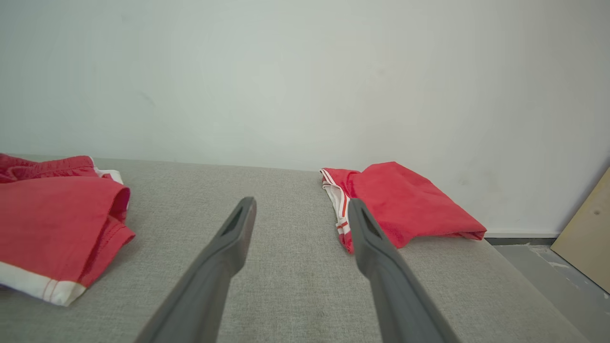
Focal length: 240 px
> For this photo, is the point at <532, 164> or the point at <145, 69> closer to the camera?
The point at <145, 69>
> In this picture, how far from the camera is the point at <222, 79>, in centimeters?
52.3 centimetres
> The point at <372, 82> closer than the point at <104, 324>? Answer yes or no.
No
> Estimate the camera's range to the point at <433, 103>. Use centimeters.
58.8 centimetres
